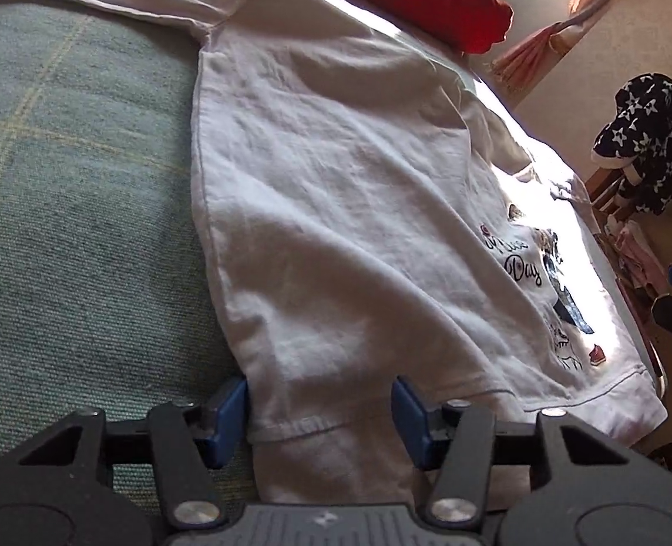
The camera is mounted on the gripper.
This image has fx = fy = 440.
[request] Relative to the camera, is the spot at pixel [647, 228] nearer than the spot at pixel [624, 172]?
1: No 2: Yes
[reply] 1
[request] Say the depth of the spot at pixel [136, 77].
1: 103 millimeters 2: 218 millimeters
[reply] 2
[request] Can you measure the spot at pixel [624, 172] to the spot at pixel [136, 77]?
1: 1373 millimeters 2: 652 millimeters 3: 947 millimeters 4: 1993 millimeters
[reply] 1
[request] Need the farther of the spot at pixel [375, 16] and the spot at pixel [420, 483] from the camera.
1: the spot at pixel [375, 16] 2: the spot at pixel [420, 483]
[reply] 1
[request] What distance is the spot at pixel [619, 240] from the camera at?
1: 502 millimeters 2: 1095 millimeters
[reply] 2
